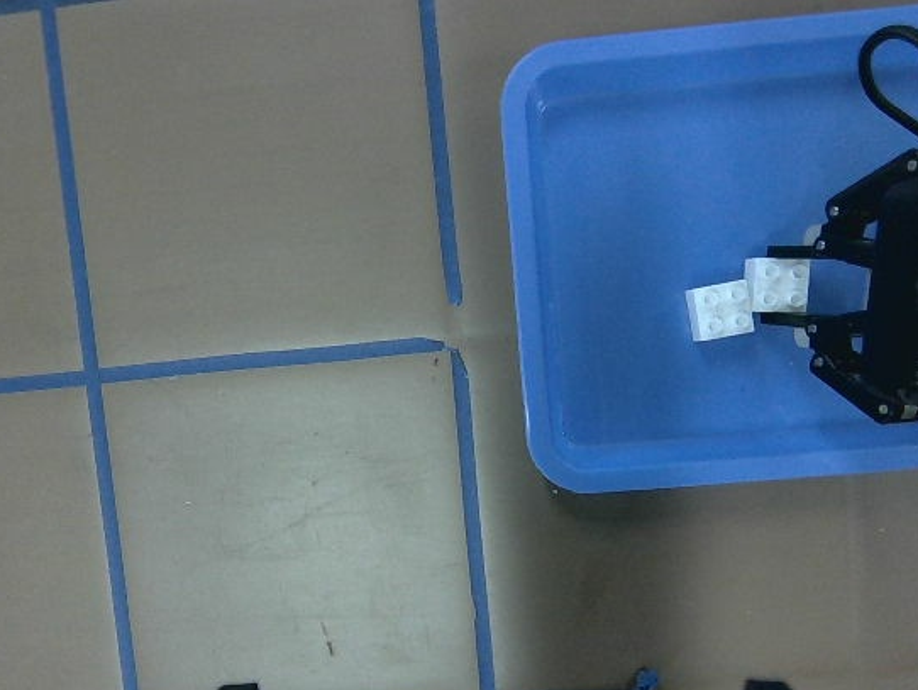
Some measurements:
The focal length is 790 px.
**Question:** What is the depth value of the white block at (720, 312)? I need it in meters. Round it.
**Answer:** 0.47

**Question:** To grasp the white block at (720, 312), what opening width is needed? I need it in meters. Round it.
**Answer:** 0.03

